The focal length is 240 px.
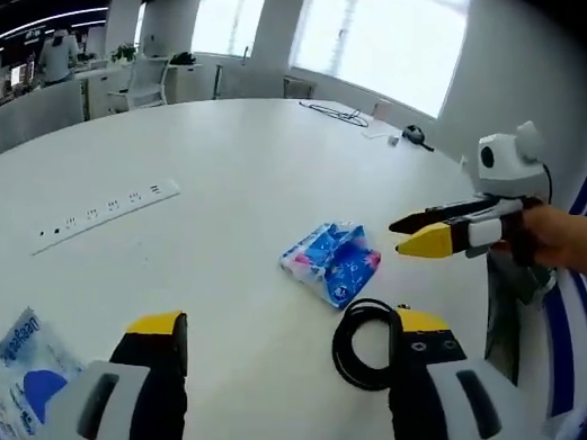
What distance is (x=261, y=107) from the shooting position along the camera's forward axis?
0.985 meters

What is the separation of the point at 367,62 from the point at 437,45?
737 millimetres

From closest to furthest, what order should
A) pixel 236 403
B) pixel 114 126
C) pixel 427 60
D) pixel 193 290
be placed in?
pixel 236 403 < pixel 193 290 < pixel 114 126 < pixel 427 60

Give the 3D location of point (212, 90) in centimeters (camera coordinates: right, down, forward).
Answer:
(-116.8, -186.1, 291.7)

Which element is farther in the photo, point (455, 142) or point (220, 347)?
point (455, 142)

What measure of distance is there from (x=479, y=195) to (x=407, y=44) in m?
2.214

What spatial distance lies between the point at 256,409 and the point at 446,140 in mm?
2222

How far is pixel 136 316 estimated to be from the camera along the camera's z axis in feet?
0.647

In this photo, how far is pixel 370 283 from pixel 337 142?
0.601 meters

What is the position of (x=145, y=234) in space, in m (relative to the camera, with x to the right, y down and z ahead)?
(-0.205, 0.022, 0.285)

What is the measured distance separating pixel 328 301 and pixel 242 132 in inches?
22.27

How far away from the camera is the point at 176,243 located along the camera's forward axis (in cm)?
29.1

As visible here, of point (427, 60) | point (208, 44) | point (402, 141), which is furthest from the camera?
point (208, 44)

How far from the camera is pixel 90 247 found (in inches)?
9.27

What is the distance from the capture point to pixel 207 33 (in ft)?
9.319

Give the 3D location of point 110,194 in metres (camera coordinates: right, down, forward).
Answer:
(-0.317, -0.042, 0.322)

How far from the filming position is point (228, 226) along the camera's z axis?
13.52 inches

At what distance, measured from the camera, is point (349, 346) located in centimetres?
22.5

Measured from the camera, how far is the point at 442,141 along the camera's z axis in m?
1.709

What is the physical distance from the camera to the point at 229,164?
491 millimetres

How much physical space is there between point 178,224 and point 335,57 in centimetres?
246.1

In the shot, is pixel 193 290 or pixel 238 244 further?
pixel 238 244

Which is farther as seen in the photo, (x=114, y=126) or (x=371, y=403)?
(x=114, y=126)
